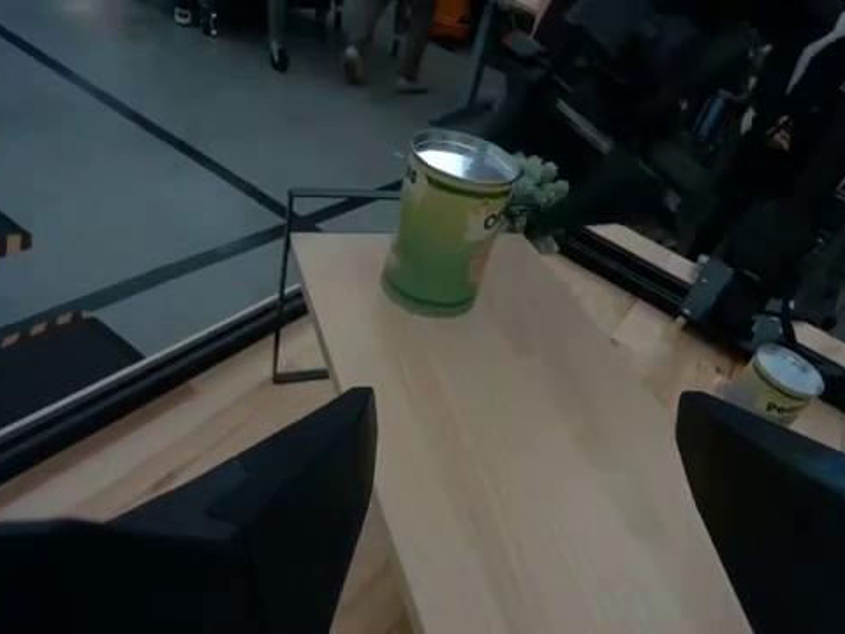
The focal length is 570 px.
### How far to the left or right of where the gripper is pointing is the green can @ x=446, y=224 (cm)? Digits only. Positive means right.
-3.5

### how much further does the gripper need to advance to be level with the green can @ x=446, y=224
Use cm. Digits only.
23.2

